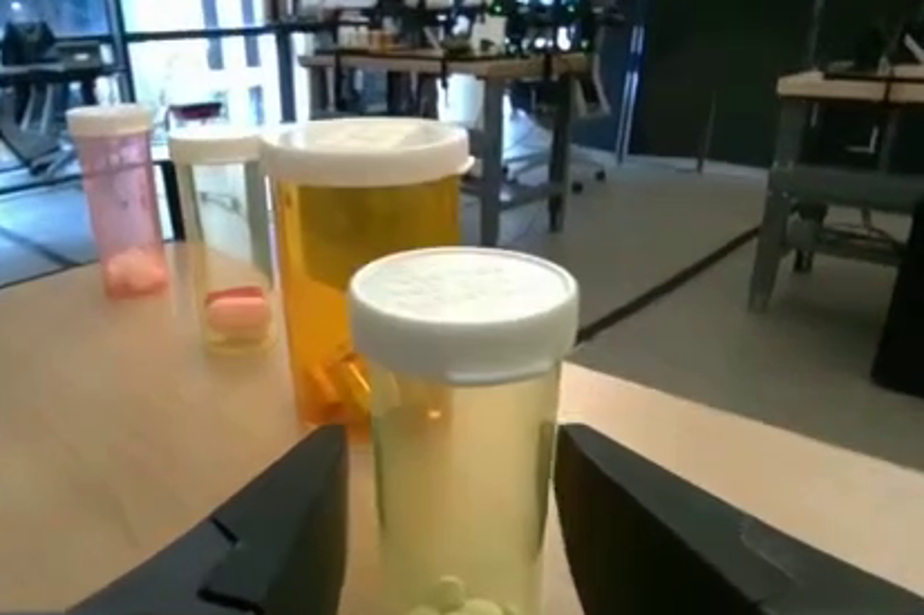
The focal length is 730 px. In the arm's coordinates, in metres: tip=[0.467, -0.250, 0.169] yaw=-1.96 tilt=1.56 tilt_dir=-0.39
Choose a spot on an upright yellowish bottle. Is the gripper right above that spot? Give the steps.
Upright yellowish bottle: pixel (459, 479)
Going straight down, the gripper lands at: (470, 459)
Error right in the picture ≈ -0.003 m
Error up in the picture ≈ -0.014 m
Picture right, in the arm's axes = (cos(yaw), sin(yaw)) = (cos(-1.96), sin(-1.96)) = (-0.379, -0.925)
Picture up, in the arm's axes = (-sin(yaw), cos(yaw)) = (0.925, -0.379)
Move = error right × picture right + error up × picture up = -0.003 × (-0.379, -0.925) + (-0.014) × (0.925, -0.379) = (-0.012, 0.008) m
Goal = tip + move = (0.467, -0.250) + (-0.012, 0.008) = (0.455, -0.242) m
Length of the move = √((-0.012)² + 0.008²) = 0.014 m
Lined up (within 0.02 m)? 0.014 < 0.02, so yes
